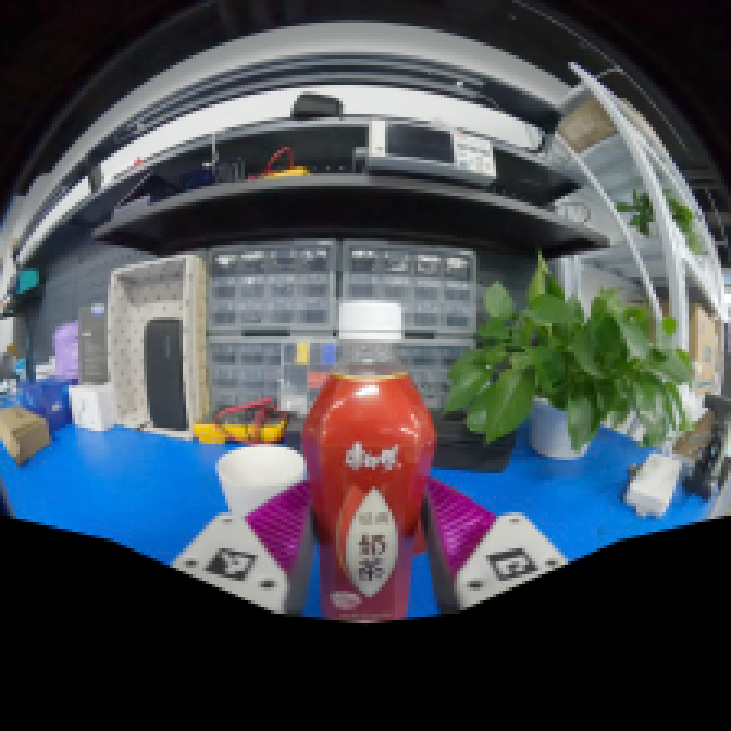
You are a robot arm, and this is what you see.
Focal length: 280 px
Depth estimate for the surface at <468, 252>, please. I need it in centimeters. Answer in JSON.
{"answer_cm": 54.0}
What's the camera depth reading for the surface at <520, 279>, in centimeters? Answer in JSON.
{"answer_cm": 71.2}
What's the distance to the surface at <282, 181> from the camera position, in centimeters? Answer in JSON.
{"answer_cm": 37.2}
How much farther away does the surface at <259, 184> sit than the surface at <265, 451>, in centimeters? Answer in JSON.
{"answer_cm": 8.5}
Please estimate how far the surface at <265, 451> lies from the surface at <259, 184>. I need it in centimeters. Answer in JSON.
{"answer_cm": 40.1}
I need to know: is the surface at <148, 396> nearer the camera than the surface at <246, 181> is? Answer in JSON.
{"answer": false}
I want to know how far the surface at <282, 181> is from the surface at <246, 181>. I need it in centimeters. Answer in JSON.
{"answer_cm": 6.5}
